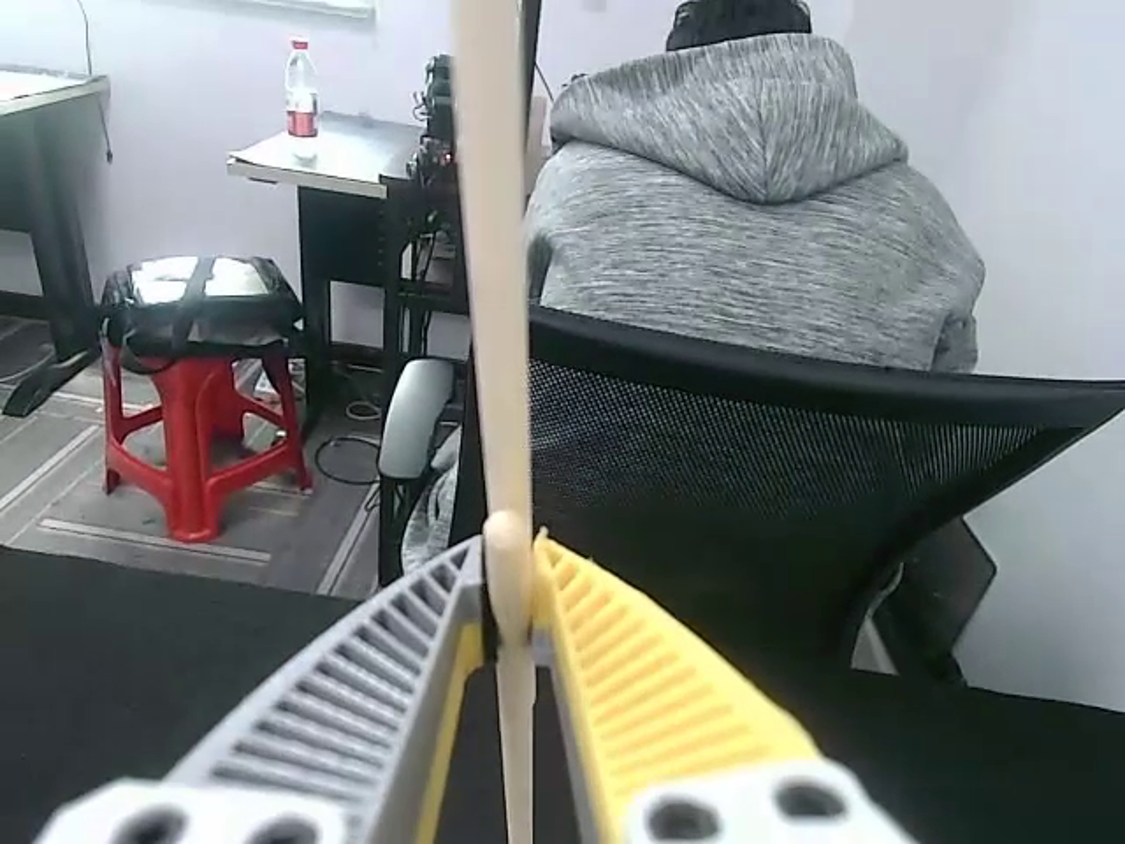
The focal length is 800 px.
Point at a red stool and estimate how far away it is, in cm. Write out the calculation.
Location: (201, 412)
Edges: (207, 359), (207, 540)
Size in pixels = 540 - 359 = 181 px
True size ≈ 35.7 cm
Depth = focal length × true size / size in pixels = 800 × 35.7 / 181 = 157.8 cm
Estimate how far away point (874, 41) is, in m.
1.755
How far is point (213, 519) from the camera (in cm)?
157.4
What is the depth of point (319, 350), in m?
2.053
